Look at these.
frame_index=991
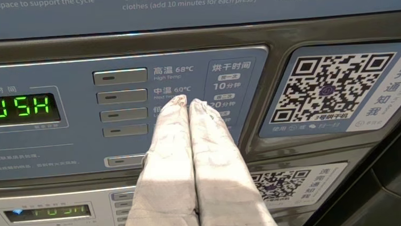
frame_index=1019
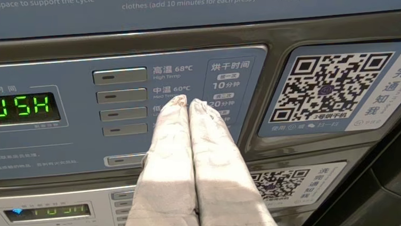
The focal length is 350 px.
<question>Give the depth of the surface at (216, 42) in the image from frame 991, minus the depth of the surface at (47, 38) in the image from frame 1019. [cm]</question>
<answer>2.5 centimetres</answer>
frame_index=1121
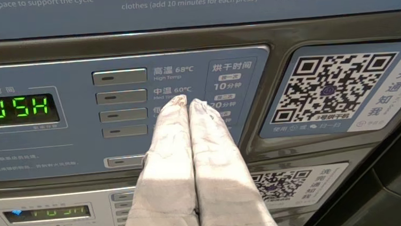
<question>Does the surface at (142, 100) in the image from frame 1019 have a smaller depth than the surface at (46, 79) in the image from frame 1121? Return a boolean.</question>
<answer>false</answer>
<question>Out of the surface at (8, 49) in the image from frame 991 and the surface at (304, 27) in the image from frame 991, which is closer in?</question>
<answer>the surface at (8, 49) in the image from frame 991</answer>
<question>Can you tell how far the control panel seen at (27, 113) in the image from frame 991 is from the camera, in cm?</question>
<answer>18.7 centimetres</answer>
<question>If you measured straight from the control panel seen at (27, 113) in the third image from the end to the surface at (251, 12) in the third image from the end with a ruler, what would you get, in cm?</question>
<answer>13.0 centimetres</answer>
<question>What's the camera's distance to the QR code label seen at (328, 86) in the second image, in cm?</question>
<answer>23.9 centimetres</answer>
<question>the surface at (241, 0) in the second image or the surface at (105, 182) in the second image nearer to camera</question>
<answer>the surface at (241, 0) in the second image</answer>
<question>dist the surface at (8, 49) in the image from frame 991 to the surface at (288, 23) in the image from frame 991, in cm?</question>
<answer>13.6 centimetres</answer>
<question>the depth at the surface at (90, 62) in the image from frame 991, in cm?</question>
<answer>17.1 centimetres</answer>
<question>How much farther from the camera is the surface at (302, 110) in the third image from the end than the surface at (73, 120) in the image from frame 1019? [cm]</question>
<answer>5.3 centimetres</answer>
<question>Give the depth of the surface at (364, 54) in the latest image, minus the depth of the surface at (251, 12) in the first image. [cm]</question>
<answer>4.5 centimetres</answer>
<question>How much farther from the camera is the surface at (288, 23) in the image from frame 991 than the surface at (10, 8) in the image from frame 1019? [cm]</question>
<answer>4.3 centimetres</answer>
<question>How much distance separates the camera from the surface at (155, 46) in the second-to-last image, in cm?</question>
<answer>17.5 centimetres</answer>
